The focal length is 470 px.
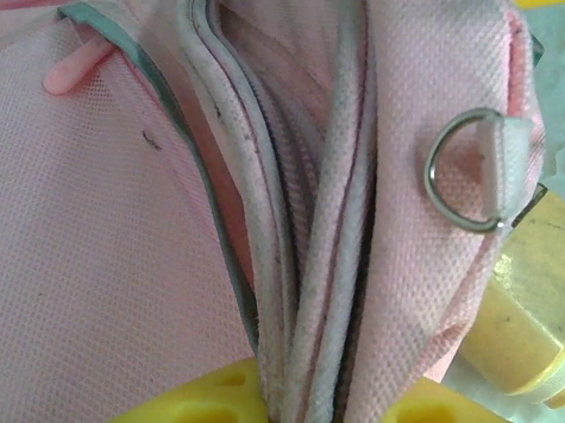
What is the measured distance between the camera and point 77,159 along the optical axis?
0.169m

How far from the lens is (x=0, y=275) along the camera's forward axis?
15.4 centimetres

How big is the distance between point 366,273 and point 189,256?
0.089 m

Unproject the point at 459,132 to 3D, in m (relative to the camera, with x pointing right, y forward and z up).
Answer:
(0.022, 0.058, 0.010)

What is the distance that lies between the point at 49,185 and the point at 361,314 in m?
0.142

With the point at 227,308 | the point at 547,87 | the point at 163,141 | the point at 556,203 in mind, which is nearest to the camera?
the point at 227,308

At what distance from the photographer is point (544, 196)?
218 mm

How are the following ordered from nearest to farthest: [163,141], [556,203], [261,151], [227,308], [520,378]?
[261,151] → [227,308] → [163,141] → [520,378] → [556,203]

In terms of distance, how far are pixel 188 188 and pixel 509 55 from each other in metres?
0.107

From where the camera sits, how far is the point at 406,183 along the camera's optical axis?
0.195 feet

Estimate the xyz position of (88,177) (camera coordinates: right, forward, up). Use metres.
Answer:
(-0.067, 0.165, 0.012)

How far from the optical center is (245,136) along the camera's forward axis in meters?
0.080

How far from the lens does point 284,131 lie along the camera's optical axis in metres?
0.084

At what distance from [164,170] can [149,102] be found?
2.6cm

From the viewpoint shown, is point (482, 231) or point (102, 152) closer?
point (482, 231)

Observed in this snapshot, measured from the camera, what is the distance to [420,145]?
0.194 feet

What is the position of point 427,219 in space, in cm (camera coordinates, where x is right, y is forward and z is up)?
(1.9, 5.9, -0.1)

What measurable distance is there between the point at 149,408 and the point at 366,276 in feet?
0.130

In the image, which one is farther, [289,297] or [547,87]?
[547,87]

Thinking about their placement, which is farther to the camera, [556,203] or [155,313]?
[556,203]

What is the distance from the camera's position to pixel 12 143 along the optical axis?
0.584 ft

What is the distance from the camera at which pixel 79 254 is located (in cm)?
15.3

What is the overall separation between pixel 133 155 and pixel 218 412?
11.2cm
